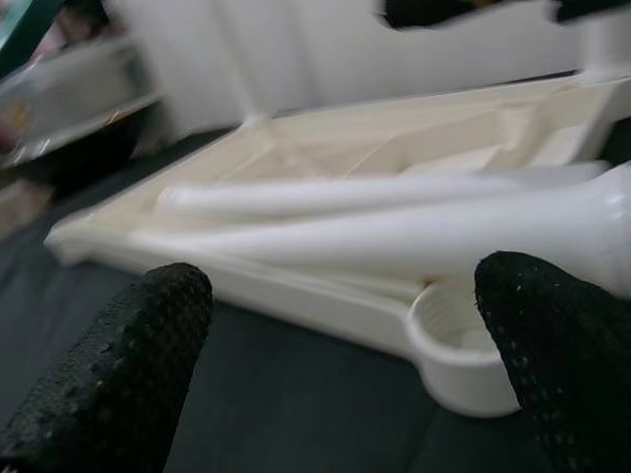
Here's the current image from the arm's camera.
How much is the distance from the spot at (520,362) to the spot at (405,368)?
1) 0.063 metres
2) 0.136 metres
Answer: 2
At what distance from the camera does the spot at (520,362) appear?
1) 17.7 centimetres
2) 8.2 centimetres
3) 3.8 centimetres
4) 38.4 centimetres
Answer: 2
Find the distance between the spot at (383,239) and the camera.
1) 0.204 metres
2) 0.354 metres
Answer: 1
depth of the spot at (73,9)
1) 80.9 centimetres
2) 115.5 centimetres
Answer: 1
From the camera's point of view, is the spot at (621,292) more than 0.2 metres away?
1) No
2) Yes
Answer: 1
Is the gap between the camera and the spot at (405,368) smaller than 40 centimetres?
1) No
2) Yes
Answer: 2
